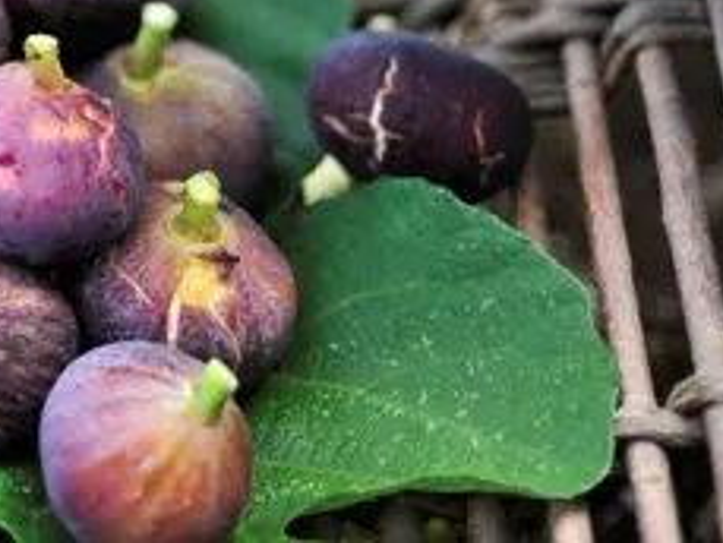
Query: The small dark fig at <36, 162> from the fig at <418, 112>, distance?
Result: About 3.8in
Query: If I'm looking through this camera, how far away is the small dark fig at <36, 162>?
Result: About 20.6in
Query: Depth estimate for the fig at <418, 112>, please.
Result: About 22.9in
Query: Roughly how long would you say the fig at <418, 112> is?
Result: About 1.8in
